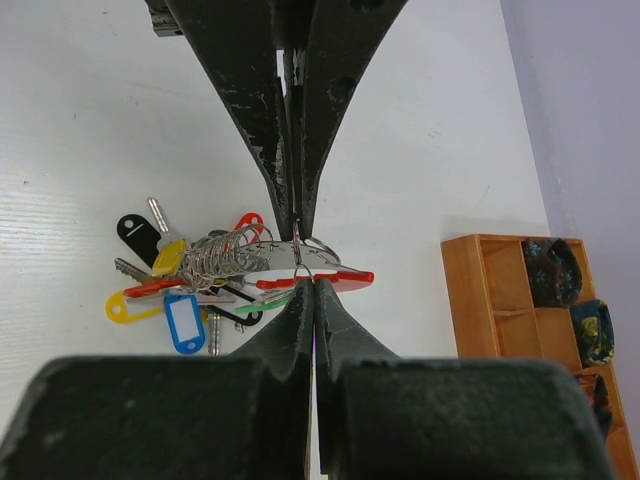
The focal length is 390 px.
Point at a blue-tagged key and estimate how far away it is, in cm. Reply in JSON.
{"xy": [181, 309], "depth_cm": 27.3}
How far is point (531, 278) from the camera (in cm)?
45.4
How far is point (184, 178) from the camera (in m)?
0.305
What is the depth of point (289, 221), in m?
0.156
